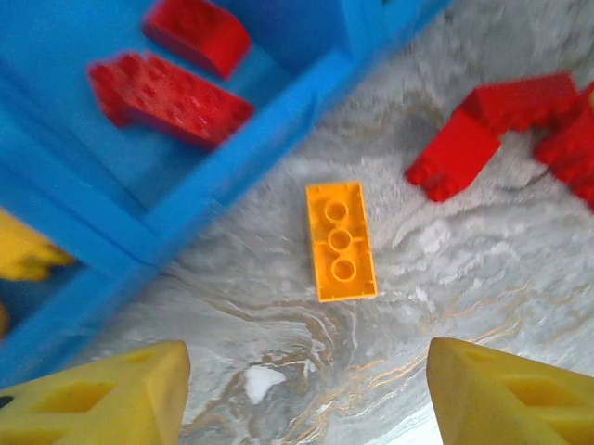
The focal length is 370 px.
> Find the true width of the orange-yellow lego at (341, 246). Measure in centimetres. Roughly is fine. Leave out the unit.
3
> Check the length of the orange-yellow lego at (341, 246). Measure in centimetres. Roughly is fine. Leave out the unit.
6
